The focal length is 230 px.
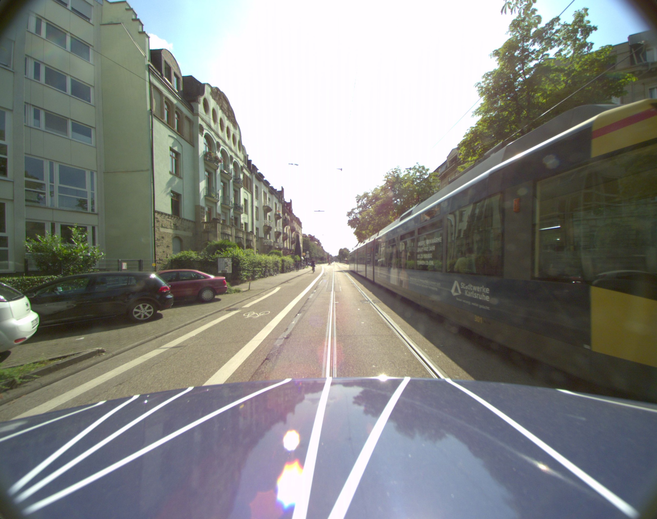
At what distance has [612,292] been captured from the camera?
2.24 m

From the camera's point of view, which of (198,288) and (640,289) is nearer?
(640,289)

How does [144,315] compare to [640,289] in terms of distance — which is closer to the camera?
[640,289]

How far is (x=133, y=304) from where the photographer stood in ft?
20.5

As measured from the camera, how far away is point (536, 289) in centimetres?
274

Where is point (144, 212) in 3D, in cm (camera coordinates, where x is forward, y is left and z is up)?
(1583, 1274, 337)

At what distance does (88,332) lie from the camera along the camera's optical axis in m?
6.11

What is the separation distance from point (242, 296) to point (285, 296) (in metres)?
2.33

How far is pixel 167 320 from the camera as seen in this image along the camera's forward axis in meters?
7.16

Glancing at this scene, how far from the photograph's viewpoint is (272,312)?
803 centimetres

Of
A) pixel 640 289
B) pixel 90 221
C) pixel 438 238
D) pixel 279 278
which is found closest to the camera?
pixel 640 289

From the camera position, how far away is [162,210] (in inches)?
675

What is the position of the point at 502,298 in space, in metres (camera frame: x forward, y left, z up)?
(3.18, -2.38, -0.50)

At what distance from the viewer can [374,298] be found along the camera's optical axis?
33.6ft

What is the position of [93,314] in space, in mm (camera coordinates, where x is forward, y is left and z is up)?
(5807, 5946, -1314)

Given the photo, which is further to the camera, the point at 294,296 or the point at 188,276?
the point at 294,296

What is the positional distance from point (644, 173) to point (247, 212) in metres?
35.4

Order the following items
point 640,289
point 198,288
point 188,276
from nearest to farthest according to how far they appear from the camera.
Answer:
point 640,289
point 198,288
point 188,276

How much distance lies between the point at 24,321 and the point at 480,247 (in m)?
11.5

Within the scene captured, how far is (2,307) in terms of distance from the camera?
13.0ft

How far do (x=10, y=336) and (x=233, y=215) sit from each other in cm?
2580

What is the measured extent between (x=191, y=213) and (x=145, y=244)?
18.5ft

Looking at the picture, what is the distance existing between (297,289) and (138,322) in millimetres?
8208
